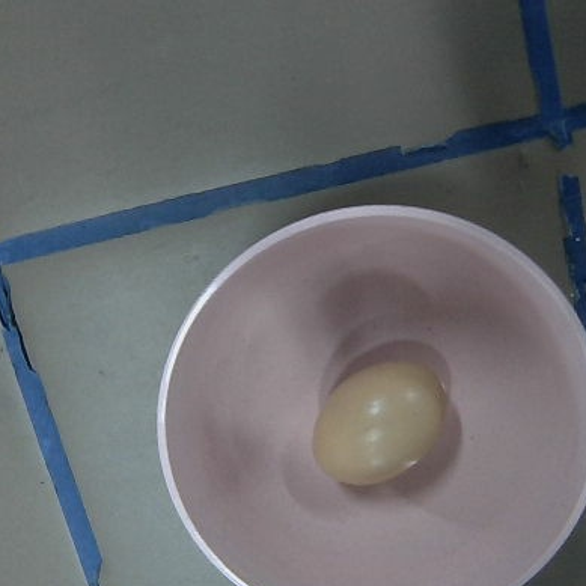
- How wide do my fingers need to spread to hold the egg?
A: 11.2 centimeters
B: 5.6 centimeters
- B
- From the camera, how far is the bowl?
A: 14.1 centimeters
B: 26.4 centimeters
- B
